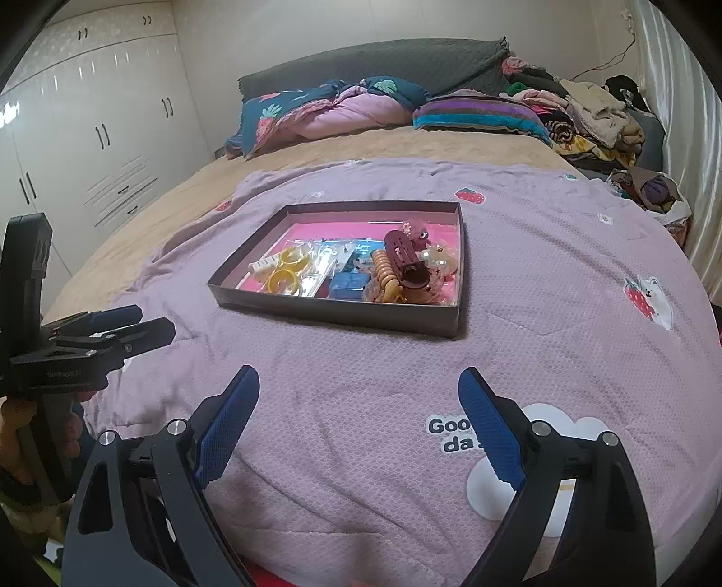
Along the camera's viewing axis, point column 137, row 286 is 44.5 cm out.
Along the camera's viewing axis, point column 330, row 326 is 28.2 cm out.
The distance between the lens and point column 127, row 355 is 11.9 cm.
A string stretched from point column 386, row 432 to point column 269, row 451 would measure 9.8 cm.
